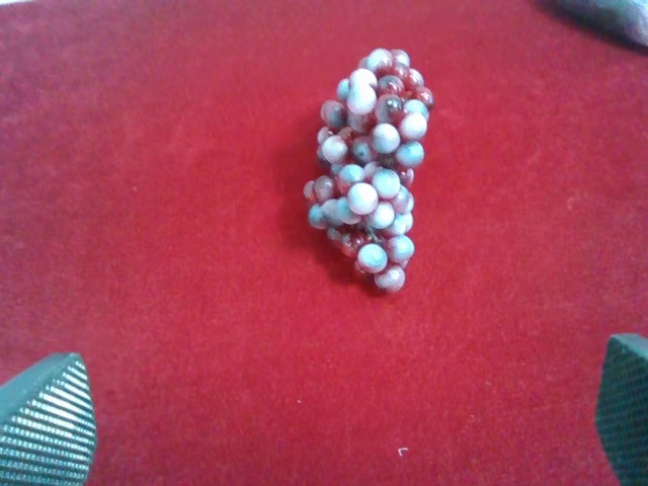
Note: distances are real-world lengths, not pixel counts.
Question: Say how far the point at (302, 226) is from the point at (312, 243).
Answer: 0.017 meters.

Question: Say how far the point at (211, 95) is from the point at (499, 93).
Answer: 0.240 meters.

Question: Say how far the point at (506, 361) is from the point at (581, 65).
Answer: 0.288 meters.

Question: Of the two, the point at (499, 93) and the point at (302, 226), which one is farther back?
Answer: The point at (499, 93).

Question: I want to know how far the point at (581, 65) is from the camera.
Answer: 0.528 meters.

